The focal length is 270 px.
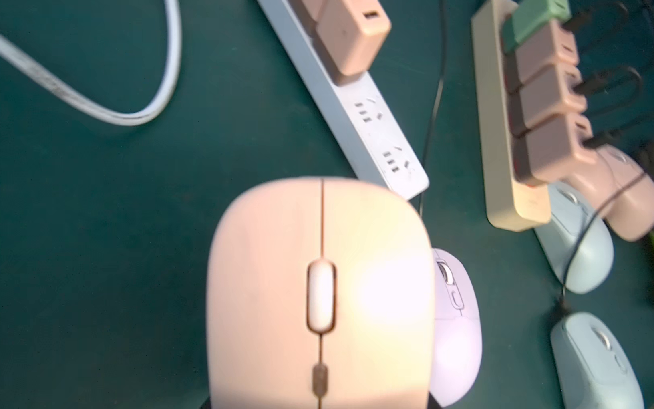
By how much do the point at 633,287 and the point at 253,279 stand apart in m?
0.439

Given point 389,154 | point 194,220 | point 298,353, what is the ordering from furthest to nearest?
point 389,154 > point 194,220 > point 298,353

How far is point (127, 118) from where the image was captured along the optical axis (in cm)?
17.5

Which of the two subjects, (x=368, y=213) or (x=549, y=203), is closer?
(x=368, y=213)

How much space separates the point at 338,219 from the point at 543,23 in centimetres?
30.8

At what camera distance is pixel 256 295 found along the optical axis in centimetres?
6.2

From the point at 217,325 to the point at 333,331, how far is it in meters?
0.028

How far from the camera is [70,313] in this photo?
141 mm

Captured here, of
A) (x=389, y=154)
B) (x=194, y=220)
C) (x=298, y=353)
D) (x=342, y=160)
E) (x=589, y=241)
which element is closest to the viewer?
(x=298, y=353)

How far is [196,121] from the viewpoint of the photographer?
7.69 inches

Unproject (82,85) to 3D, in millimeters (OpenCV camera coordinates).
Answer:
(-161, -73, 178)

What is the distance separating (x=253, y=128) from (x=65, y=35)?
13.3 centimetres

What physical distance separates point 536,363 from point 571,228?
4.72 inches

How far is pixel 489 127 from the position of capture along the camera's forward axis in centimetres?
28.4

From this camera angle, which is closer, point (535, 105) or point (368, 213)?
point (368, 213)

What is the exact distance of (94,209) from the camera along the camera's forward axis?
160mm

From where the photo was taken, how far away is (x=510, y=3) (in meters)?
0.318

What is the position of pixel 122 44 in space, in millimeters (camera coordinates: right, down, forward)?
(-145, -105, 194)

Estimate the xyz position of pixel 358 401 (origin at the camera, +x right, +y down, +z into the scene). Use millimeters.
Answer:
(8, 44, 61)

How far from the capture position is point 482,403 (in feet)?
0.684

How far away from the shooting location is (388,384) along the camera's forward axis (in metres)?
0.062

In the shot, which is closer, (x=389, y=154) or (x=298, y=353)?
(x=298, y=353)

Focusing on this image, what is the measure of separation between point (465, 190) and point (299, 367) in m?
0.250
